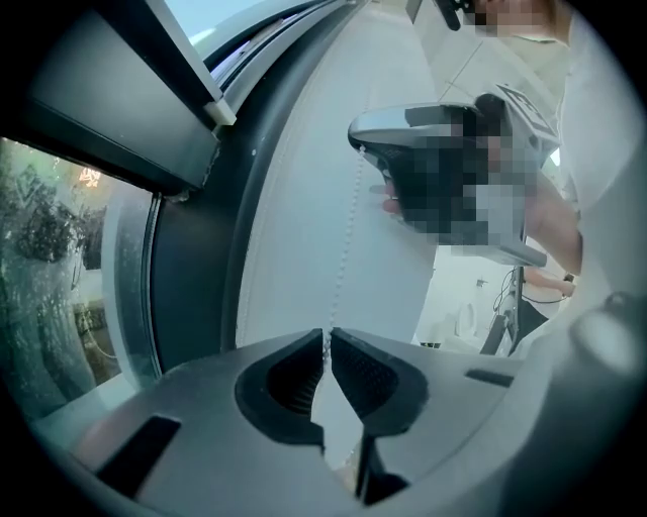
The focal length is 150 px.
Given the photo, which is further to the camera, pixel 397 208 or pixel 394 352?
pixel 397 208

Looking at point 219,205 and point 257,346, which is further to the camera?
point 219,205

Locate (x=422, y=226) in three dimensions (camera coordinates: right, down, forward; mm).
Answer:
(90, -29, 127)

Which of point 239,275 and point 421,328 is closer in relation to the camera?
point 239,275

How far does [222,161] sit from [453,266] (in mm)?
2311

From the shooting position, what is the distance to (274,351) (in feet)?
0.232

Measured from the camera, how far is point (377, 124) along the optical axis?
0.093 metres

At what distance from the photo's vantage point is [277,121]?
5.56 inches

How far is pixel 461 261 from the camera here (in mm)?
1618

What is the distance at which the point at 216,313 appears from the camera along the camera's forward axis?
13.9cm

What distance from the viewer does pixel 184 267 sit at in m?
0.136

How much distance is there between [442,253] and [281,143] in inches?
83.46

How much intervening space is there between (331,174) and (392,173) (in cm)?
7.8

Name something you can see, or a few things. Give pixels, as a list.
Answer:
- chain [350,227]

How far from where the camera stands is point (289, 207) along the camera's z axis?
169 mm

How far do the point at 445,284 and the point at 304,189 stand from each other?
7.038ft

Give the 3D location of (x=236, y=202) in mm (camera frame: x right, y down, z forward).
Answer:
(-88, -55, 134)

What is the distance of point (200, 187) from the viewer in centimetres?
12.8
